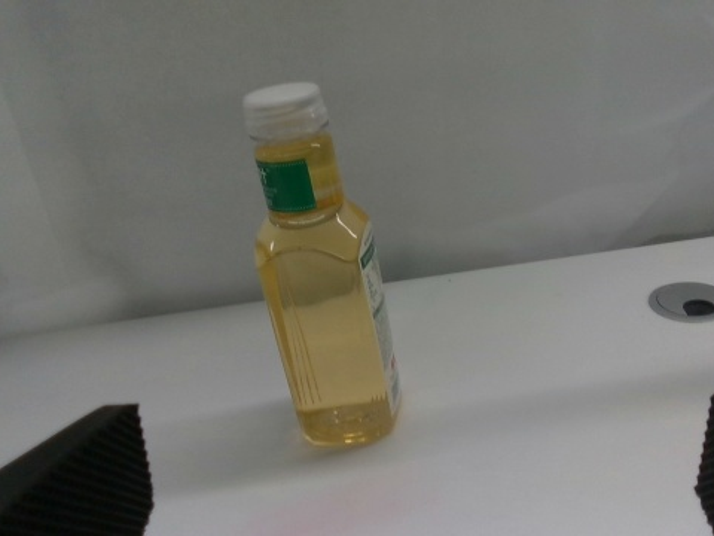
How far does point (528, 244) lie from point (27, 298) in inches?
17.41

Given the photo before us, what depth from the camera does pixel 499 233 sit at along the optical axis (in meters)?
0.59

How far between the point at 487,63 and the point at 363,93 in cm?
10.0

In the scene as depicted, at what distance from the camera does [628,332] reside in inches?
17.87

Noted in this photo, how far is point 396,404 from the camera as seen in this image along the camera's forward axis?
0.41 metres

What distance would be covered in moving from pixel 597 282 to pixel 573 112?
14.2cm

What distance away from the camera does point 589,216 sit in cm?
59.0

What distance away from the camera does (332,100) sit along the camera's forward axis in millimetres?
534

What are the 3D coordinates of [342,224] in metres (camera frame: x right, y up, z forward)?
(-0.007, 0.022, 0.337)

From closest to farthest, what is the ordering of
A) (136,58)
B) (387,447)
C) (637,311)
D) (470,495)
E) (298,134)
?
(298,134) → (470,495) → (387,447) → (637,311) → (136,58)

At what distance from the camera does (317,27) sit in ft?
1.67

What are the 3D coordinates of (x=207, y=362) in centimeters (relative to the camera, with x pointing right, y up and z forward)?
(-11.3, -7.1, 51.4)

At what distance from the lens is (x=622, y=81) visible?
21.20 inches

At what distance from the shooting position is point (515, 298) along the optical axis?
0.52m

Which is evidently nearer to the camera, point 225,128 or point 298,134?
point 298,134

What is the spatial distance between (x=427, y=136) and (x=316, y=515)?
319 millimetres

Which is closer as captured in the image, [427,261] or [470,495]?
[470,495]
